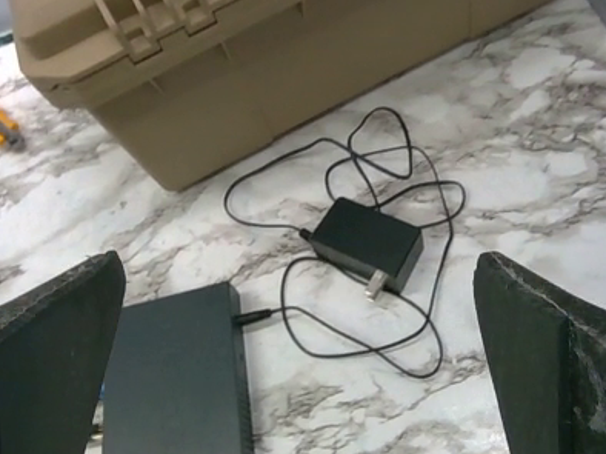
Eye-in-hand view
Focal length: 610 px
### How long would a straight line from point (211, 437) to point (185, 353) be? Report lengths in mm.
63 millimeters

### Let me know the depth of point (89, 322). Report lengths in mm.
131 millimeters

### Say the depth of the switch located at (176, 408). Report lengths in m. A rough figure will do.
0.42 meters

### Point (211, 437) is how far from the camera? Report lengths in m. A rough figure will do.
0.40 meters

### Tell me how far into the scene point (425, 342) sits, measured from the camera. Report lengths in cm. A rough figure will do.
42 centimeters

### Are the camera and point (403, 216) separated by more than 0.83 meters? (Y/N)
N

